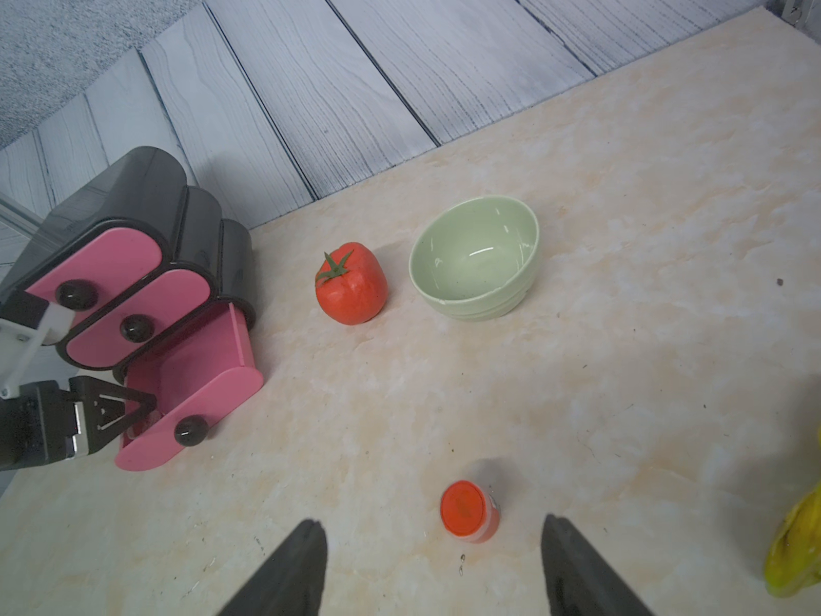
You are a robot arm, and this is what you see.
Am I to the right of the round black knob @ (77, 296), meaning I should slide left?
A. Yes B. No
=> A.
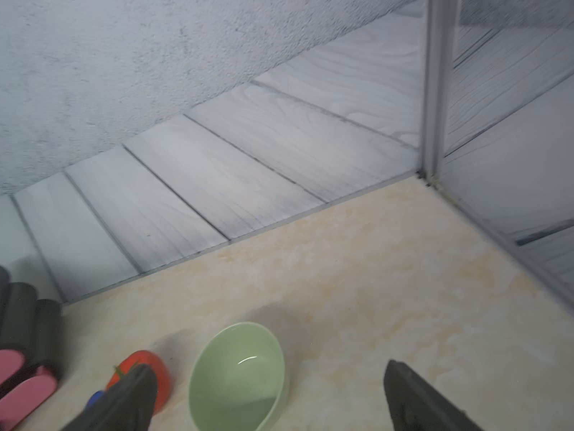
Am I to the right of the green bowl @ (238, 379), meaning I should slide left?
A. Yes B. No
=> A.
